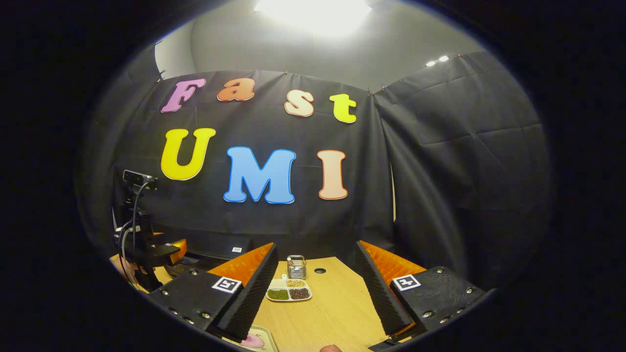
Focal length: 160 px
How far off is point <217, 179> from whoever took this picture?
65.1 cm
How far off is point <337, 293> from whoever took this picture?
40.4 cm
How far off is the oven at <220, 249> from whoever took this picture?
39.0 cm
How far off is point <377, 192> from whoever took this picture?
86.0 cm
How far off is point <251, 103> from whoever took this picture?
76.5 cm
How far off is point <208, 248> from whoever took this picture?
37.6 cm
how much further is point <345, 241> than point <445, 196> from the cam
21.2 cm
